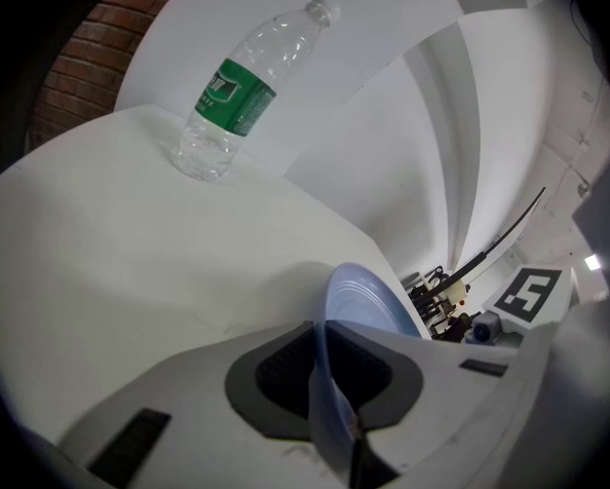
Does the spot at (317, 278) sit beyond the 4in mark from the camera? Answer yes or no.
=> Yes
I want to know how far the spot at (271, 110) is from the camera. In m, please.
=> ~0.254m
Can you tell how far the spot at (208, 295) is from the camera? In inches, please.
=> ~3.7in
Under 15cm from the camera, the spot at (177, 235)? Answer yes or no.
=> Yes
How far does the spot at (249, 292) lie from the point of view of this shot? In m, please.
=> ~0.121m
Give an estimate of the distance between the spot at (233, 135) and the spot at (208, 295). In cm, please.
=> ~15.3cm
